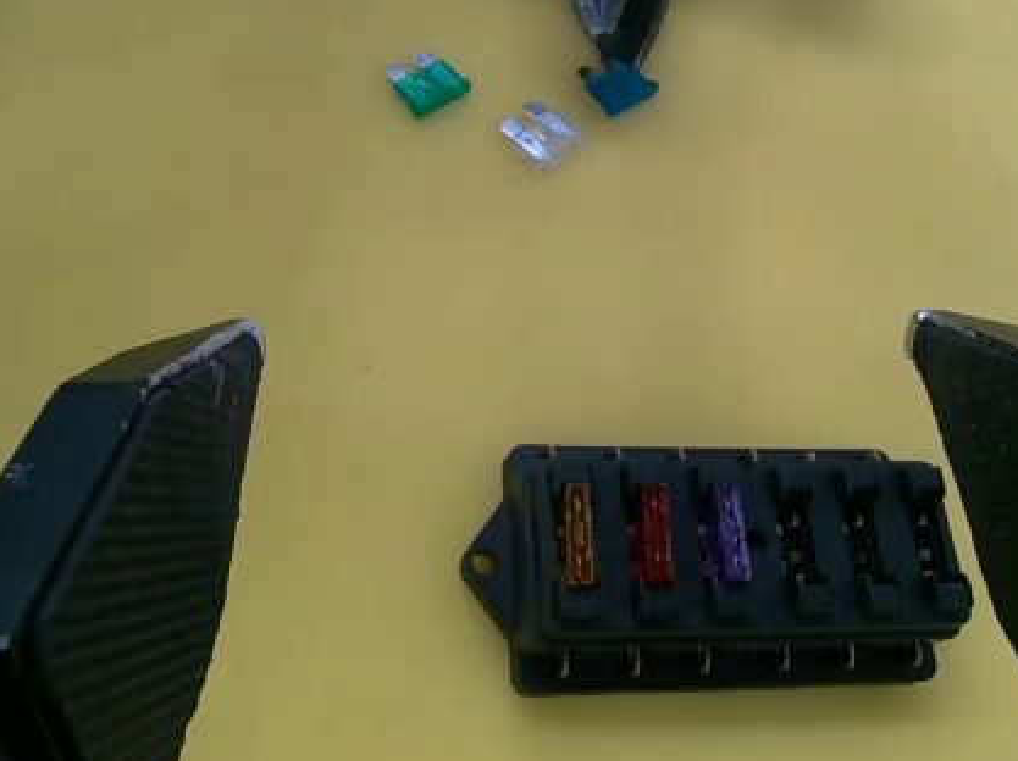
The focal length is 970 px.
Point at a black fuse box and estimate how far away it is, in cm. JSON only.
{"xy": [631, 567], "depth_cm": 18.1}
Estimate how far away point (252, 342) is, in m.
0.104
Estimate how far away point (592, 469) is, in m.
0.191
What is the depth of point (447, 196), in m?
0.241
